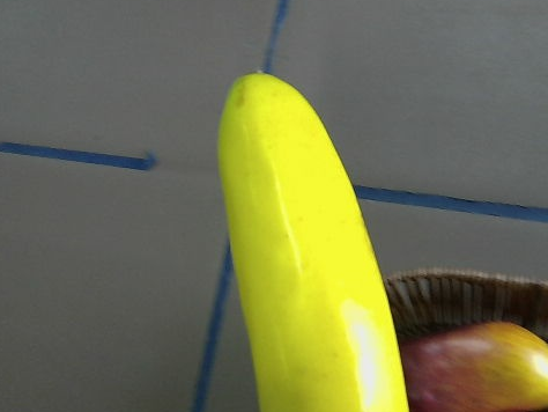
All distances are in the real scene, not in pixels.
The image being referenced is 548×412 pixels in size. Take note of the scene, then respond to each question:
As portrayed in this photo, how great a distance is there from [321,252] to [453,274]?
0.220m

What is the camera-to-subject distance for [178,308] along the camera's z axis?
0.432 meters

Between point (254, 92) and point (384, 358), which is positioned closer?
point (384, 358)

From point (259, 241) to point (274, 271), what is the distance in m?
0.010

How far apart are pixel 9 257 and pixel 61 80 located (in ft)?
0.572

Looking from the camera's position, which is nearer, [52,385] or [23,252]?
[52,385]

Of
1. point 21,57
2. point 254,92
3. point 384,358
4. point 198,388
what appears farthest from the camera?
point 21,57

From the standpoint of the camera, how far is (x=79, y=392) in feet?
1.443

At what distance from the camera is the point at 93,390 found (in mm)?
436

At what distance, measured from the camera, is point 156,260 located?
44.9 cm

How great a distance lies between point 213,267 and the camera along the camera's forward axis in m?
0.432

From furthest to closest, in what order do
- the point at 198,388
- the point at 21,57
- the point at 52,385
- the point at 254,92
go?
the point at 21,57, the point at 52,385, the point at 198,388, the point at 254,92

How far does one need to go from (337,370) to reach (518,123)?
325 mm

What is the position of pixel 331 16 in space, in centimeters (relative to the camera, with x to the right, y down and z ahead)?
(4.8, -15.9, 45.7)

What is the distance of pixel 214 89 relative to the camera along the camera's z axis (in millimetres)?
473

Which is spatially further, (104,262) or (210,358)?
(104,262)

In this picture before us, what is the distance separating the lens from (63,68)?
0.528m

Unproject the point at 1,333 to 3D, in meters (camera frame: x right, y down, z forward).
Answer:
(-0.241, 0.113, 0.476)

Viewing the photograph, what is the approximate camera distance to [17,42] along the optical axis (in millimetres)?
554

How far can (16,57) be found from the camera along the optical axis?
0.550 meters

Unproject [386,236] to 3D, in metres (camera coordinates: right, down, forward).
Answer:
(0.084, 0.023, 0.397)

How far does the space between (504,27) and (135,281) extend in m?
0.357

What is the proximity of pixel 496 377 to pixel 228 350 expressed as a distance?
199 millimetres
